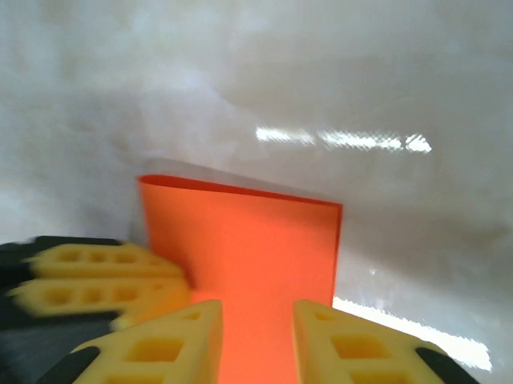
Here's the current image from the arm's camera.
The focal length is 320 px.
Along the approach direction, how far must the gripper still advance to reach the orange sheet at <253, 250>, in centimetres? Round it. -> about 4 centimetres
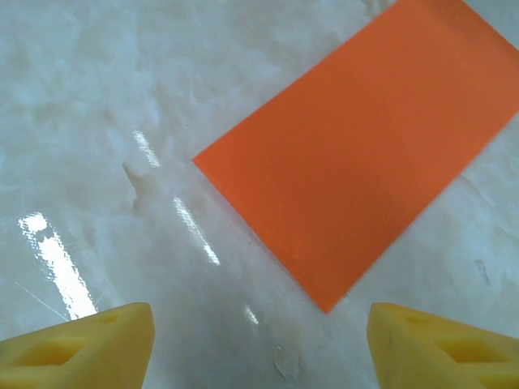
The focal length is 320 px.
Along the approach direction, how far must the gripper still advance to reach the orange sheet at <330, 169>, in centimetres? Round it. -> about 9 centimetres
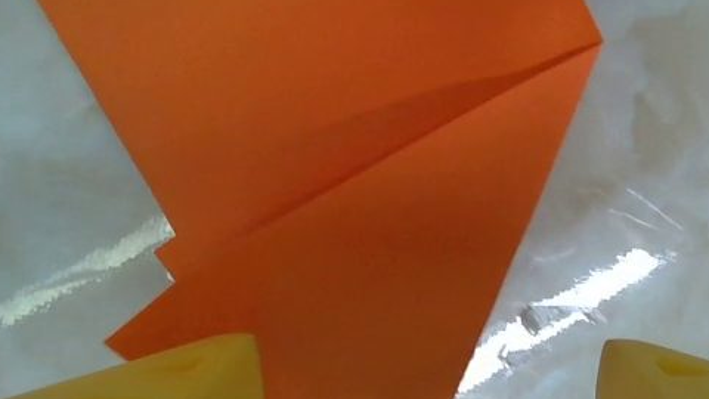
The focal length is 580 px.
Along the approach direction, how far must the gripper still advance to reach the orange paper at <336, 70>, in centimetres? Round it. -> about 3 centimetres
